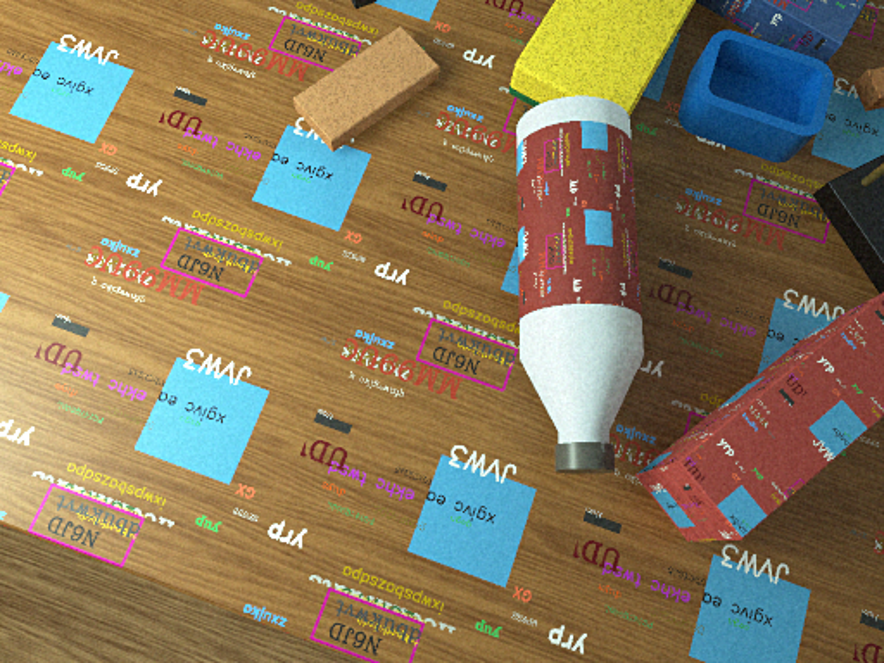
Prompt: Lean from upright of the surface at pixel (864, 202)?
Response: 90°

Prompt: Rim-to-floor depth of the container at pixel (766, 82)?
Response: 26mm

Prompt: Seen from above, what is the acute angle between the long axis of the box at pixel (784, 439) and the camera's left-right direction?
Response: 37°

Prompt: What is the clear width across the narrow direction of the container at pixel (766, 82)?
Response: 42mm

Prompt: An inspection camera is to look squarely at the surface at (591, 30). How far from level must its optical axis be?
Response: 90°

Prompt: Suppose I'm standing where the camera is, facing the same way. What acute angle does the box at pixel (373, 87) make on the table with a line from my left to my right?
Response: 40°

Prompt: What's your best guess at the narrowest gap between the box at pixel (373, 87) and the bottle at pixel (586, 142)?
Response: 68mm

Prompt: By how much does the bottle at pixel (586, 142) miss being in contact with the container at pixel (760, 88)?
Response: 52mm

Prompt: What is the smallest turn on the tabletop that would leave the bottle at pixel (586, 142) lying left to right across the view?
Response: 89°

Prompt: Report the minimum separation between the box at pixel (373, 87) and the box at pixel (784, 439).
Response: 259mm

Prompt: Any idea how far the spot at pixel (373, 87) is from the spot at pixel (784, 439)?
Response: 303mm

